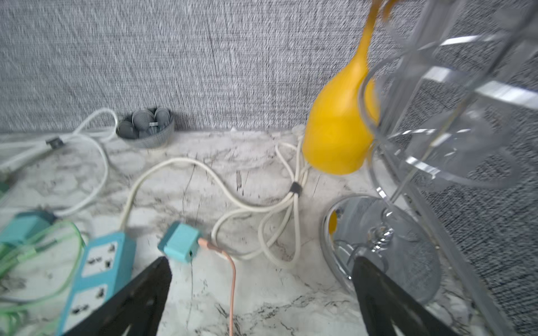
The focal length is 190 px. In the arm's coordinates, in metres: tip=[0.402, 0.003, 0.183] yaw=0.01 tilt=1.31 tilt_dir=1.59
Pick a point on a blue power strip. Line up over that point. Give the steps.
Blue power strip: at (99, 273)
Spot straight below the gripper: (267, 334)
Offset right in the picture: about -0.203 m
Offset up in the picture: about 0.048 m
Picture right, in the arm's axes = (cos(yaw), sin(yaw)) = (cos(0.01), sin(0.01)) = (1.000, 0.010)
Picture up, in the arm's axes = (-sin(yaw), cos(yaw)) = (-0.010, 1.000)
Move = offset right * picture right + offset up * picture up = -0.203 * (1.000, 0.010) + 0.048 * (-0.010, 1.000) = (-0.203, 0.046) m
New position = tip + move = (0.402, 0.003) + (-0.203, 0.046) = (0.199, 0.049) m
Length of the move = sqrt((-0.203)^2 + 0.046^2) = 0.208 m
Lined up before moving (within 0.02 m)? 0.208 >= 0.02, so no
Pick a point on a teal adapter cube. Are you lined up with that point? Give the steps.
Teal adapter cube: at (178, 242)
Spot straight below the gripper: (267, 334)
Offset right in the picture: about -0.118 m
Offset up in the picture: about 0.084 m
Picture right, in the arm's axes = (cos(yaw), sin(yaw)) = (cos(0.01), sin(0.01)) = (1.000, 0.010)
Picture up, in the arm's axes = (-sin(yaw), cos(yaw)) = (-0.010, 1.000)
Move = offset right * picture right + offset up * picture up = -0.118 * (1.000, 0.010) + 0.084 * (-0.010, 1.000) = (-0.119, 0.083) m
New position = tip + move = (0.402, 0.003) + (-0.119, 0.083) = (0.283, 0.086) m
Length of the move = sqrt((-0.119)^2 + 0.083^2) = 0.145 m
Lined up (within 0.02 m)? 0.145 >= 0.02, so no
